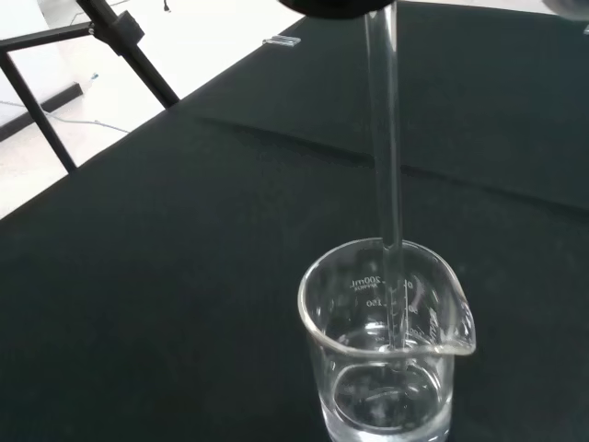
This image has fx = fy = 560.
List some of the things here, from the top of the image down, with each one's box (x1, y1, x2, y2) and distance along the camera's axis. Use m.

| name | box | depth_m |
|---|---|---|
| black metal tripod | [0, 0, 179, 173] | 0.584 |
| clear glass beaker | [298, 238, 476, 442] | 0.263 |

